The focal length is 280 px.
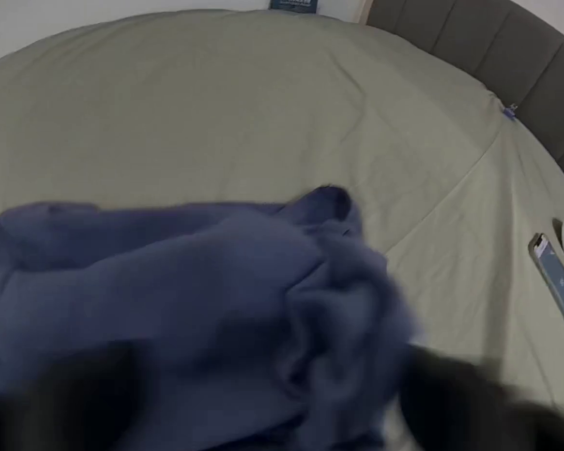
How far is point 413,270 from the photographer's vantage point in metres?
0.195

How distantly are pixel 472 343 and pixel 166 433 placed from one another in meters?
0.212

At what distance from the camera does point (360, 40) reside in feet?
1.820

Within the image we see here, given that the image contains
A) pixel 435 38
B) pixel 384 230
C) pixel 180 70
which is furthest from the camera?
pixel 435 38

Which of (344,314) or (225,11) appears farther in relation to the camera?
(225,11)

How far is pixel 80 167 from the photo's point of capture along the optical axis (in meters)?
0.184

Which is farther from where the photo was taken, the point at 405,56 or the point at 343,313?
the point at 405,56

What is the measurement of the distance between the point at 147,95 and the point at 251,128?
129 mm

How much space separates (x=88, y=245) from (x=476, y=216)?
1.143 ft

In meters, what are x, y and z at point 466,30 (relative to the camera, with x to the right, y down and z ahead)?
(0.502, -0.519, 0.503)

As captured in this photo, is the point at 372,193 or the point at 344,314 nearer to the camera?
the point at 344,314

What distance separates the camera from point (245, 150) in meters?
0.230

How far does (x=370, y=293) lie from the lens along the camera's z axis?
0.115m

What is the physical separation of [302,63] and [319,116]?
0.160m

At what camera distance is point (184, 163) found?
20.7cm

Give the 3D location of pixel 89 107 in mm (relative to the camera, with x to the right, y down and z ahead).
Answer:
(-207, -129, 232)

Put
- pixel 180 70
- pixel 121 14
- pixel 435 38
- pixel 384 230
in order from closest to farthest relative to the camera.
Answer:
pixel 384 230
pixel 180 70
pixel 121 14
pixel 435 38

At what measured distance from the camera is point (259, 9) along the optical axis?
26.93 inches

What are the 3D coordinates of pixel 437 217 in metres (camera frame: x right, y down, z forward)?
(0.148, -0.008, 0.236)

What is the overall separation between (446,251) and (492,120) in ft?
1.414

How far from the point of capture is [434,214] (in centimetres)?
23.7

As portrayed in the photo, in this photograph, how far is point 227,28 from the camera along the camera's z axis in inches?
17.61

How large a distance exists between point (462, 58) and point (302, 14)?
481 mm
